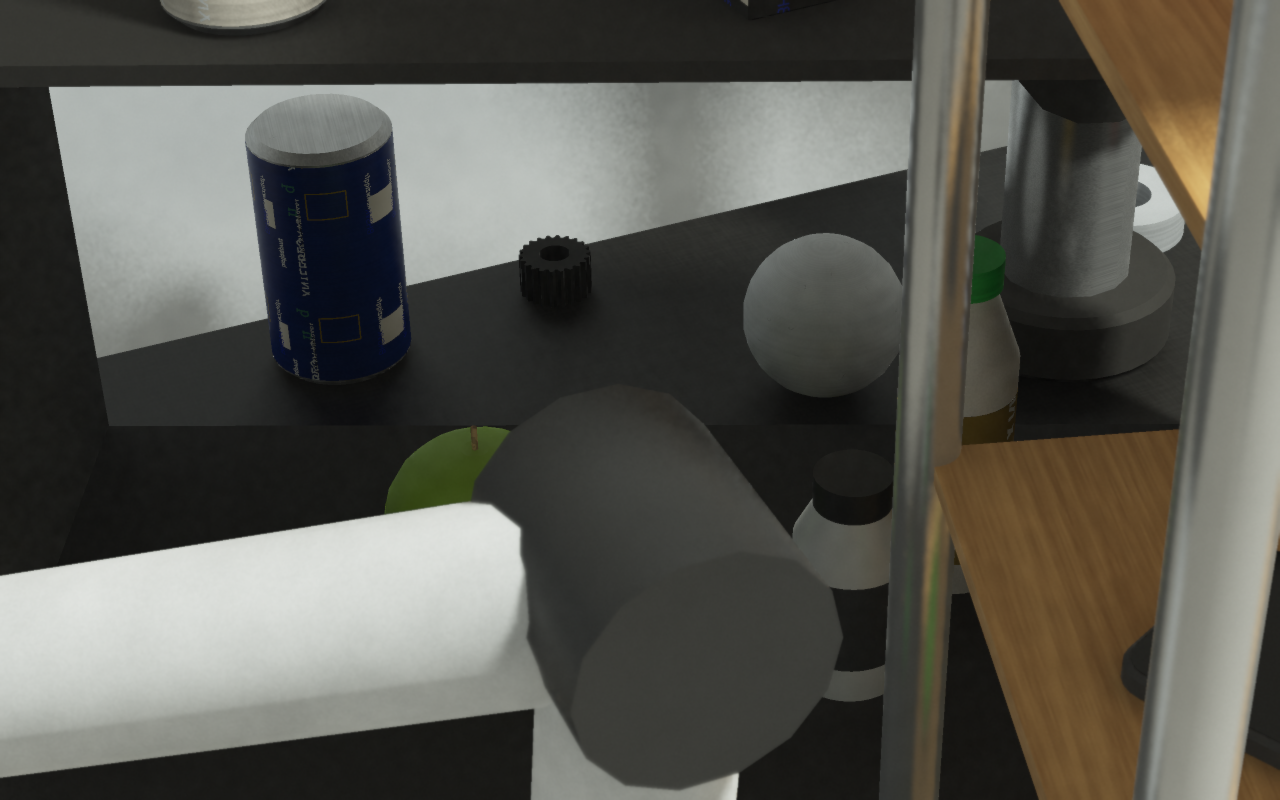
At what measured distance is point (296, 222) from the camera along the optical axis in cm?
106.9

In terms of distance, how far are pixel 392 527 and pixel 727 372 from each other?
66.9 cm

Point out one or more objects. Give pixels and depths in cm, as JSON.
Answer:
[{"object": "can", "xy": [329, 237], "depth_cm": 107.3}, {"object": "bottle", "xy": [852, 562], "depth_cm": 88.4}]

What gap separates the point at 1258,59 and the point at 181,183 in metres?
0.902

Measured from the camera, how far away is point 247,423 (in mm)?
1097

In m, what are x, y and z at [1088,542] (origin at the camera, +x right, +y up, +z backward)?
(0.126, -0.040, -0.677)

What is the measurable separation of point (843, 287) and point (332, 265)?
230 millimetres

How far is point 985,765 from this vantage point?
889 millimetres

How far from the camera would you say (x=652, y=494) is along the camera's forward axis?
43.4 cm

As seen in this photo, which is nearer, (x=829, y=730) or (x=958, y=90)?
(x=958, y=90)

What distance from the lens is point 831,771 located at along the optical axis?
2.913 ft

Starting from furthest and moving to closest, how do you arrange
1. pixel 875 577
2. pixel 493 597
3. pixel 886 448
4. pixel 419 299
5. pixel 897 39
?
pixel 419 299
pixel 886 448
pixel 875 577
pixel 897 39
pixel 493 597

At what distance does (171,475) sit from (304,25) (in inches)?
14.48

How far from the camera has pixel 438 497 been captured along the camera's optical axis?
0.928m

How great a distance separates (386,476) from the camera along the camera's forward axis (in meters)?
1.048

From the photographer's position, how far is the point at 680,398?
110.6 centimetres

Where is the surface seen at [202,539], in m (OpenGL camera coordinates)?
(-0.185, -0.059, -1.014)

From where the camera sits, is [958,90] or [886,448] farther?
[886,448]
